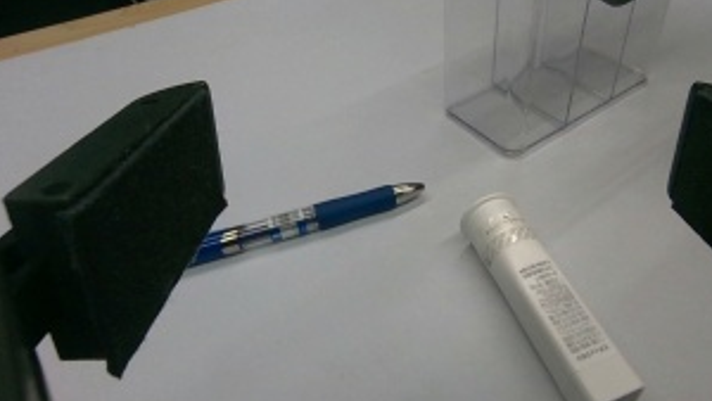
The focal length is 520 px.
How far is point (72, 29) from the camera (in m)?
0.476
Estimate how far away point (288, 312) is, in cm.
21.1
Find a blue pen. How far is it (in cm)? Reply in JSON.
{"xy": [231, 240], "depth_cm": 23.3}
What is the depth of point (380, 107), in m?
0.324
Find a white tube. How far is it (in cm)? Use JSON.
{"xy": [596, 380], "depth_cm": 16.4}
